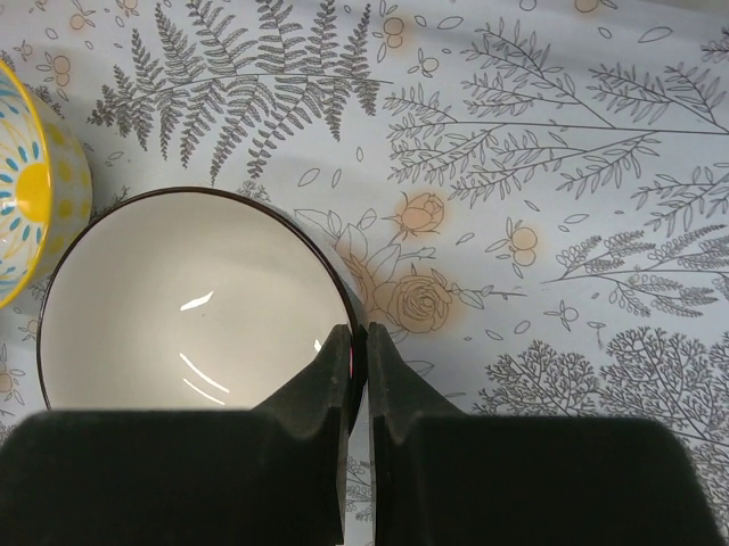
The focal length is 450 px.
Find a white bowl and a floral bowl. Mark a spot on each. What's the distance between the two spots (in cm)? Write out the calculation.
White bowl: pixel (194, 300), depth ≈ 17.4 cm
Floral bowl: pixel (54, 170), depth ≈ 17.9 cm
Difference across the image ≈ 8.0 cm
Depth difference = 17.9 − 17.4 = 0.5 cm
Straight-line distance = √(difference across the image² + depth difference²) = √(8.0² + 0.5²) = 8.0 cm
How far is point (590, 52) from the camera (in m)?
0.18
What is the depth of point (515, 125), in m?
0.19
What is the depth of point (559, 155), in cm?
18.3
